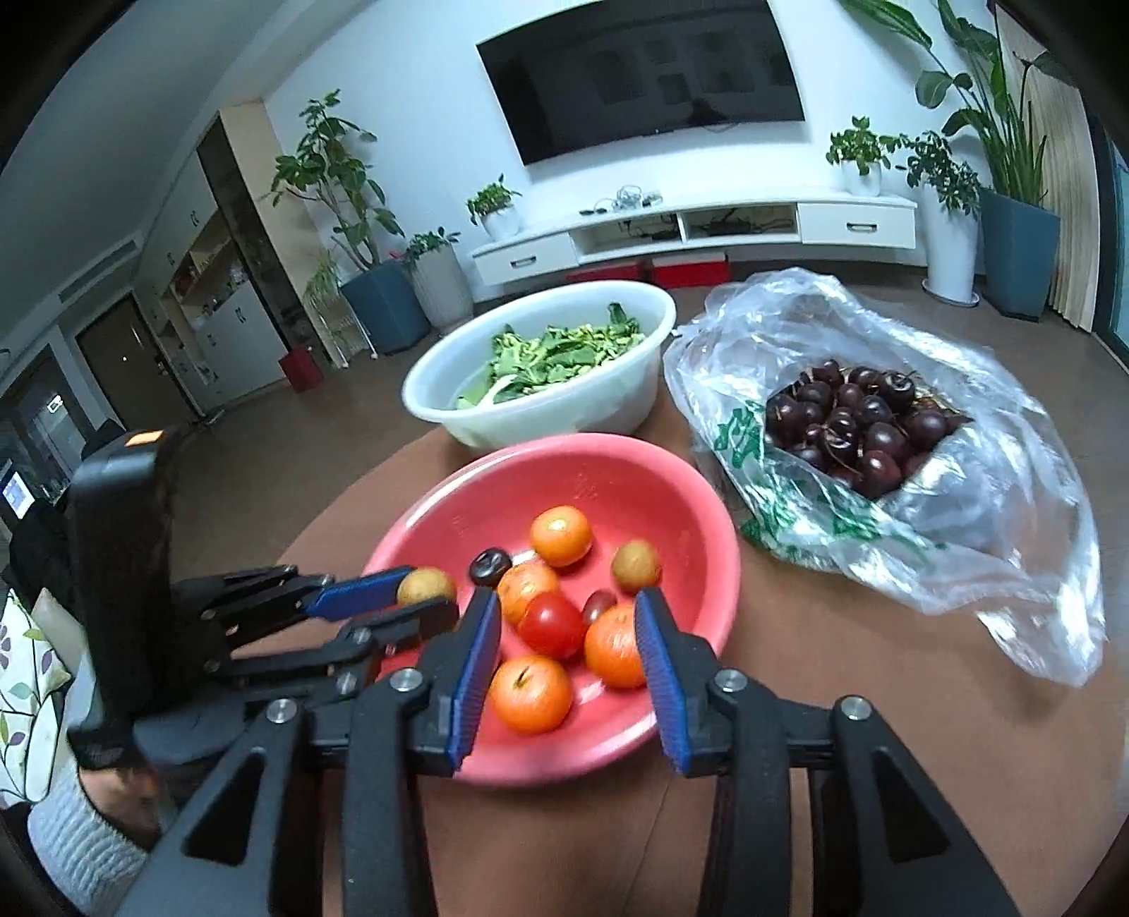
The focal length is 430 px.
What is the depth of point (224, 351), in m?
2.98
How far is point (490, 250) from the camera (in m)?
1.83
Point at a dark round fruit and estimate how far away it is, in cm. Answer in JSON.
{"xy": [926, 428], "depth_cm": 19.5}
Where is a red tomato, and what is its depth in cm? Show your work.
Pixel: (550, 628)
Edges: (528, 607), (579, 648)
Size in the image = √((579 - 528)² + (648 - 607)²) = 65 px
Real size ≈ 3.1 cm
Depth = focal length · real size / size in the image = 430 · 3.1 / 65 = 20.5 cm
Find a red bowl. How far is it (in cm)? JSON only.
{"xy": [633, 488], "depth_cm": 23.9}
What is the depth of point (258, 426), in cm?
252.0
